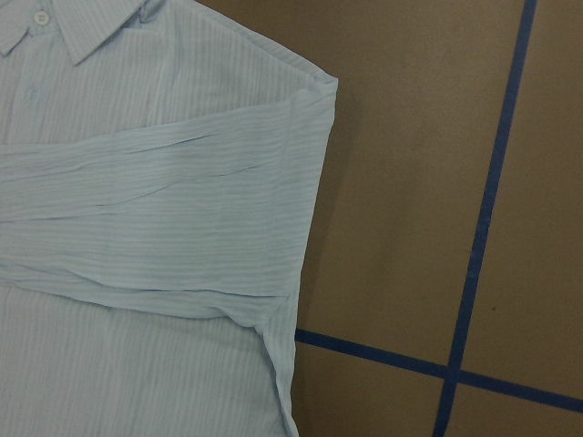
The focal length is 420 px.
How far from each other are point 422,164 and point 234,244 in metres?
0.167

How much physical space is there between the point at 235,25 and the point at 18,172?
0.729 ft

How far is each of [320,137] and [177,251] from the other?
0.148 meters

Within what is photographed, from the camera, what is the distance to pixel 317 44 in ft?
1.188

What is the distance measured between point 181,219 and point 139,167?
2.25 inches

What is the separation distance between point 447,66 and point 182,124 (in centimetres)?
22.9

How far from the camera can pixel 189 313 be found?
13.22 inches

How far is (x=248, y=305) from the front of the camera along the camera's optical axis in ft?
1.093

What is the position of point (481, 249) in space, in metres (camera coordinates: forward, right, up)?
(0.336, 0.150, -0.026)

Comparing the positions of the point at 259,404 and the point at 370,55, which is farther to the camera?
the point at 370,55

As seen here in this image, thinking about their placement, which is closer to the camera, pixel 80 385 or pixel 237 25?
pixel 80 385

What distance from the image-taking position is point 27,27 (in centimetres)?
37.1

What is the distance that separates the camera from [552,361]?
12.75 inches

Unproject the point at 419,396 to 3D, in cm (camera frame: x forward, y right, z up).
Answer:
(32.5, 9.8, -13.9)

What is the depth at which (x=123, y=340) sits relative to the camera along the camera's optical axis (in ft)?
1.102

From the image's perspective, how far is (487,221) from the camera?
13.32 inches

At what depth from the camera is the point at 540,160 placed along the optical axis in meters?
0.342

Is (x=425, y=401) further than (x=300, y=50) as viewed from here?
No

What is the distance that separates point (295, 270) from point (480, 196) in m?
0.161

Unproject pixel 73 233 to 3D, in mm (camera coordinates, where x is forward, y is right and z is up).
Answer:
(345, -180, -13)

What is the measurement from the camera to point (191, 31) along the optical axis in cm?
36.3
